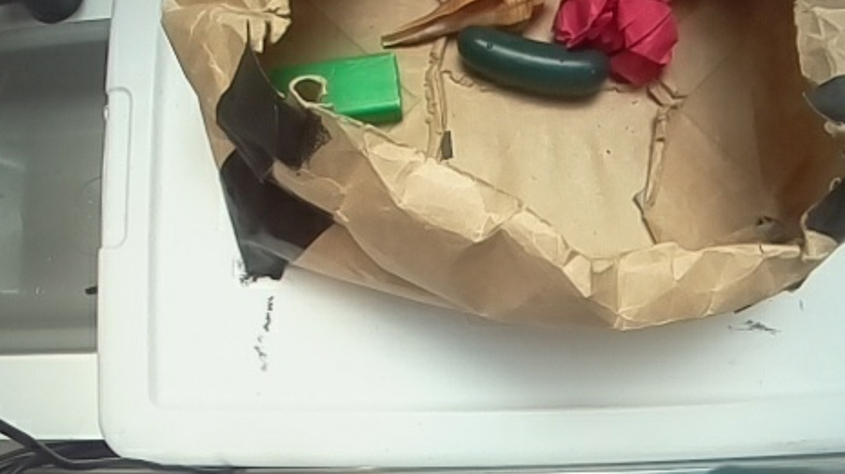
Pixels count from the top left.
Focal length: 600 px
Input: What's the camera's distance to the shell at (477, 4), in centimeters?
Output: about 28.4 cm
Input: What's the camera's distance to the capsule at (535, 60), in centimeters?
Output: about 28.3 cm
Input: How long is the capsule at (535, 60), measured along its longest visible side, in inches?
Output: about 2.8 in
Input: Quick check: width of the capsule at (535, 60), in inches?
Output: about 1.0 in
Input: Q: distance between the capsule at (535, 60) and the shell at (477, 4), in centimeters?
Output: about 3.9 cm
